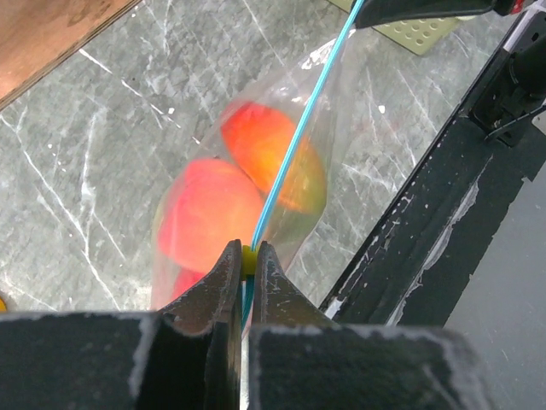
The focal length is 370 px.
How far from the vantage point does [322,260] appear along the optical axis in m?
0.396

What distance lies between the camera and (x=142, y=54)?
40.5cm

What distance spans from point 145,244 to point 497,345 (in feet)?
1.306

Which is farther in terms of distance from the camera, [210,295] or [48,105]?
[48,105]

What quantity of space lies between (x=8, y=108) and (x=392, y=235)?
1.407 ft

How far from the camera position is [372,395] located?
30 millimetres

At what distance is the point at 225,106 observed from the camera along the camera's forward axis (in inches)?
16.14

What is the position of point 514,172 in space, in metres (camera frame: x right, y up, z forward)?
(0.294, 0.039, 0.449)

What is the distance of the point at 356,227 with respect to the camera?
1.342ft

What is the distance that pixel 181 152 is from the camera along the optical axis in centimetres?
39.3

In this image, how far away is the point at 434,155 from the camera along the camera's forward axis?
0.439m

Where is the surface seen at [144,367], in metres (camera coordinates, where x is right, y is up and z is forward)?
(-0.011, -0.014, 0.032)

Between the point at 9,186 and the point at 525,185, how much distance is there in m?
0.578

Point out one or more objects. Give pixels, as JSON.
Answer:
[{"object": "zipper", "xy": [296, 137]}, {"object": "food", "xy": [208, 214]}]

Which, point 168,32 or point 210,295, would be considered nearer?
point 210,295

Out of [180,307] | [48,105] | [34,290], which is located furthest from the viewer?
[48,105]

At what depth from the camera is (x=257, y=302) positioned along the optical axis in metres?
0.088

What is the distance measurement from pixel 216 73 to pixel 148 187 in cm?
15.0
